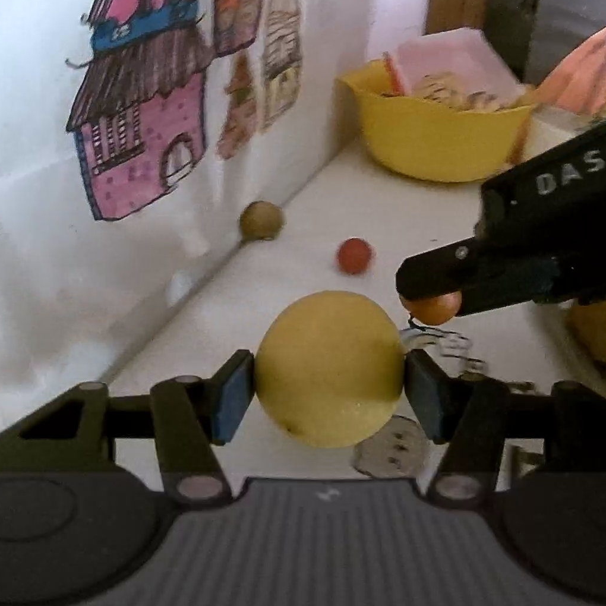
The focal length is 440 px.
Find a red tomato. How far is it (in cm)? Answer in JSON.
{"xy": [353, 256], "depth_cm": 29.0}
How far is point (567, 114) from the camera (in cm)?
41.4
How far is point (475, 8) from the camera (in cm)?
48.4
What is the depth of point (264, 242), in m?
0.32
